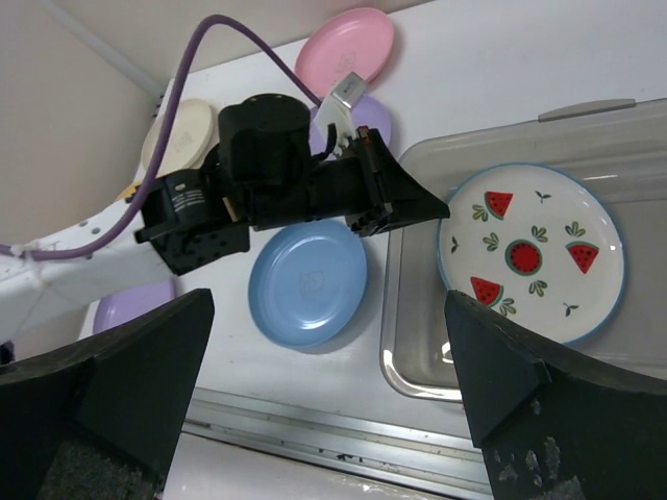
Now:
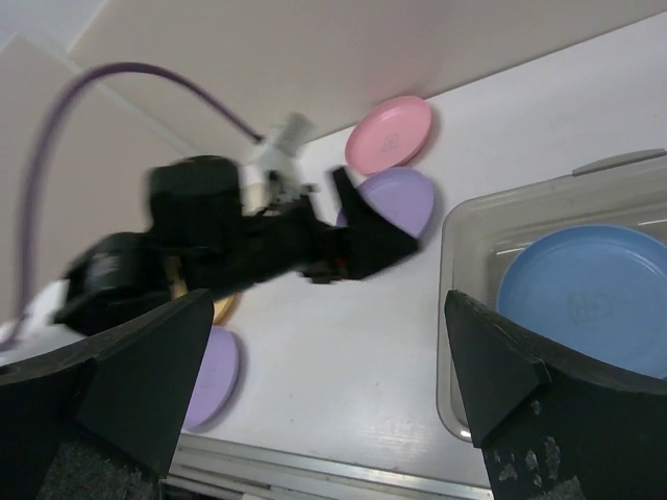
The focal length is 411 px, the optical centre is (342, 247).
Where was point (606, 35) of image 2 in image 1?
out of view
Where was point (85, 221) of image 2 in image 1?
out of view
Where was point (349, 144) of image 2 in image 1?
[300, 59]
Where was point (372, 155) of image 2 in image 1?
[325, 76]
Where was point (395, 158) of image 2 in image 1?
hidden
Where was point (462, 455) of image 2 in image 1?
[403, 399]
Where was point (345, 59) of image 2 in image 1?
out of view
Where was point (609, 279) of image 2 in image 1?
[563, 233]
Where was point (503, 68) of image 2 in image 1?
out of view
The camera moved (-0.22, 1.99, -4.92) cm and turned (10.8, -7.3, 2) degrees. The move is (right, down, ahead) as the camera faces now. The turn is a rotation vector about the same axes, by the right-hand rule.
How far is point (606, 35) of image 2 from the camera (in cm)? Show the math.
Match in image 1: out of view, so can't triangulate
Estimated depth ≈ 67.1 cm
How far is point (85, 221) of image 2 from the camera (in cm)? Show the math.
Match in image 1: out of view, so can't triangulate
Estimated depth ≈ 88.2 cm
